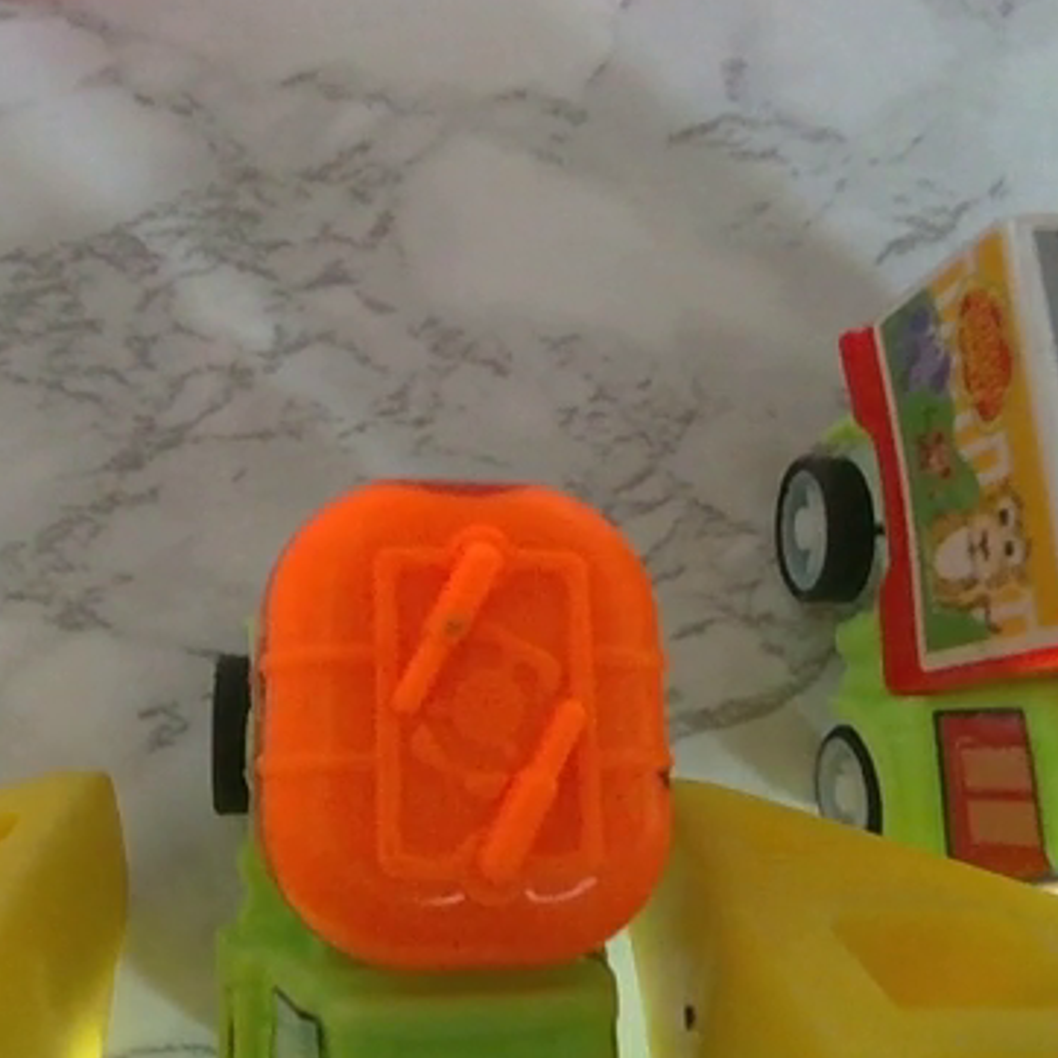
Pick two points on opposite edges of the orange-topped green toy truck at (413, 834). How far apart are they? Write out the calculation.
Physical size ≈ 2.6 cm
Opposite edges: (249, 834), (667, 834)
Size in pixels = 667 - 249 = 418 px
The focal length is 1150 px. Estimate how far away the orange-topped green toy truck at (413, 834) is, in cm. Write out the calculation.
Depth = focal length × physical size / size in pixels = 1150 × 2.6 / 418 = 7.2 cm
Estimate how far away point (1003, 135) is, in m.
0.120
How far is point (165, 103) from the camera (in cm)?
11.7
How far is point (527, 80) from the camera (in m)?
0.119
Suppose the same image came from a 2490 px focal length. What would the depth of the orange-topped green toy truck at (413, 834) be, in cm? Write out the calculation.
Depth = focal length × physical size / size in pixels = 2490 × 2.6 / 418 = 15.5 cm
